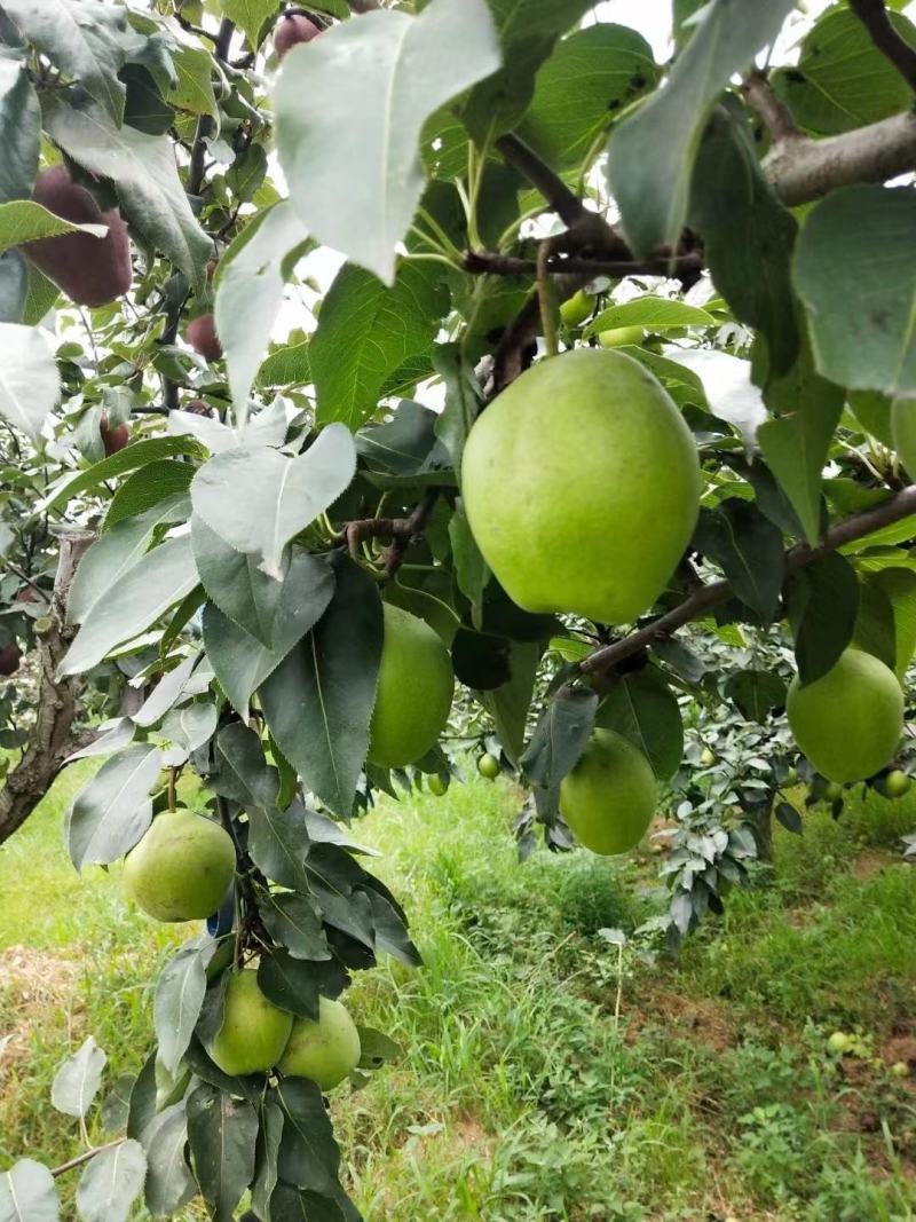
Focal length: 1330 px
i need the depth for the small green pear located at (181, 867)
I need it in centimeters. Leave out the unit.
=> 84.9
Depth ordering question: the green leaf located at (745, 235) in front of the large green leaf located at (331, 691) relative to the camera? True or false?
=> True
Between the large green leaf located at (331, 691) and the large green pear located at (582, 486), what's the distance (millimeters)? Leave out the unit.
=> 168
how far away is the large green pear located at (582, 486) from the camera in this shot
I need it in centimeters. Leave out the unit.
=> 45.6
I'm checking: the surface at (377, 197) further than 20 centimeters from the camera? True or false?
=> True
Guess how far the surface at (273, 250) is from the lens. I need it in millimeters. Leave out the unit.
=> 434
